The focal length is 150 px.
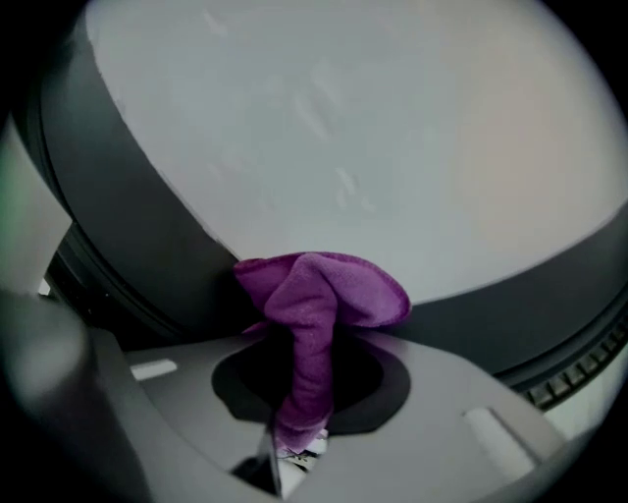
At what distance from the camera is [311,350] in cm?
7.7

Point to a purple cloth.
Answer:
(319, 296)

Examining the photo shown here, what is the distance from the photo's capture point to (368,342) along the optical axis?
7.1cm

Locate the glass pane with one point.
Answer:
(373, 119)
